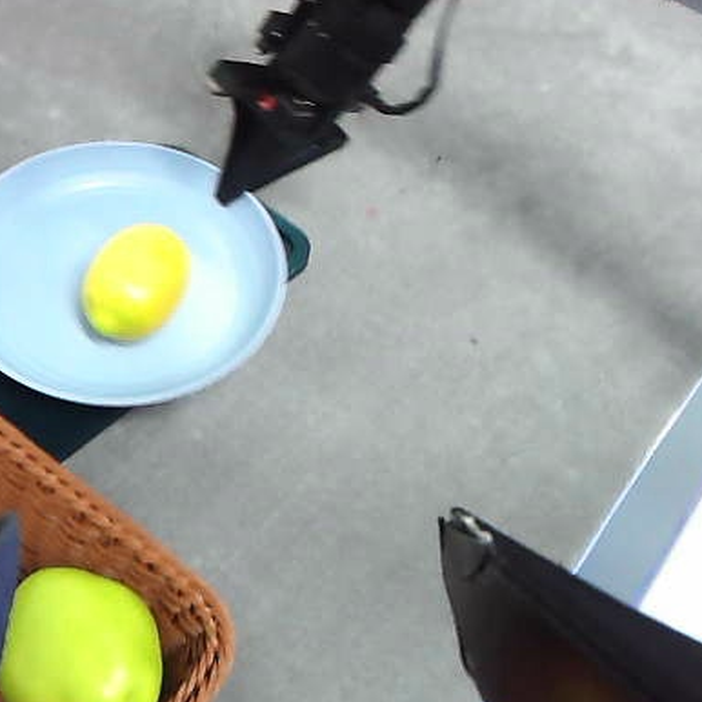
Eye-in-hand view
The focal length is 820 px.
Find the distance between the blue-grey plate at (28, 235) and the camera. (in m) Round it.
That's 0.59 m.
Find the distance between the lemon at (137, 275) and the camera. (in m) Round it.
That's 0.52 m.
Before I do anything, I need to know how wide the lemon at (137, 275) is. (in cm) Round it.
Close to 6 cm.
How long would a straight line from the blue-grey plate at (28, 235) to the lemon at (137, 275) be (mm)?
They're about 119 mm apart.
